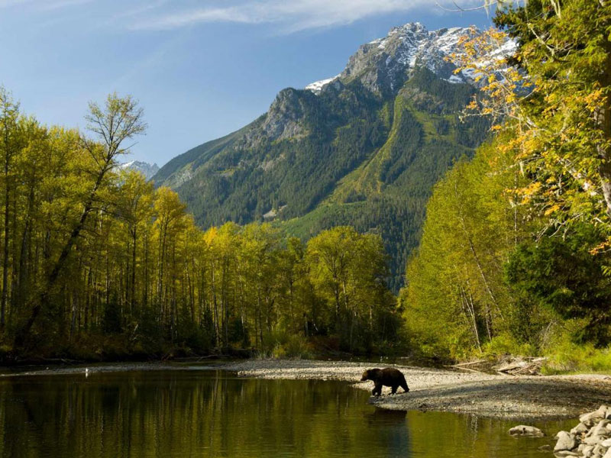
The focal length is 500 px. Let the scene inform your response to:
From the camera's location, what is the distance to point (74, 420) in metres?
13.3

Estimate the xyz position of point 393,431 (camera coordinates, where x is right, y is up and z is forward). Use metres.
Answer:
(2.15, -4.94, 12.11)

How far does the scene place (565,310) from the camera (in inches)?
781

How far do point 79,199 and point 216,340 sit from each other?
88.9ft

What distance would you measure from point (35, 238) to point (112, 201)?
7.30 metres

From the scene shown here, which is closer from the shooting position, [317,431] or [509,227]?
[317,431]

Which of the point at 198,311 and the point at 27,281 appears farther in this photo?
the point at 198,311

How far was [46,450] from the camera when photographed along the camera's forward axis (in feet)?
32.4

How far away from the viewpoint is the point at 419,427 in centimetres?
1256

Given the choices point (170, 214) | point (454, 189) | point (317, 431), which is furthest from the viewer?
point (170, 214)

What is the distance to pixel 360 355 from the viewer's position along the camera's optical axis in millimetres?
57812

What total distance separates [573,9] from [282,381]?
70.1 feet

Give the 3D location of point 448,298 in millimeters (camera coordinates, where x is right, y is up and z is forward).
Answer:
(11900, -5807, 41344)

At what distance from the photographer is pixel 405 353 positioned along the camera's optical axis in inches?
2338

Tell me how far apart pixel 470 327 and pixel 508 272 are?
2031 cm

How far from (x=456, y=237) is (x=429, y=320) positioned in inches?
450

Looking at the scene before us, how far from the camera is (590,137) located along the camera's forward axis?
10.4 m

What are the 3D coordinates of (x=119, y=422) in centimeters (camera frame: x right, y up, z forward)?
(-499, -520, 1335)

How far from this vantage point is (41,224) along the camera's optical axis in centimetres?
3212

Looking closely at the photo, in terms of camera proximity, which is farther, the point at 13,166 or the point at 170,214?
the point at 170,214

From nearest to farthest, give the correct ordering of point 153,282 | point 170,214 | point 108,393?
1. point 108,393
2. point 170,214
3. point 153,282

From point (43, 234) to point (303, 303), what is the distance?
3721 centimetres

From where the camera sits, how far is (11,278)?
107 ft
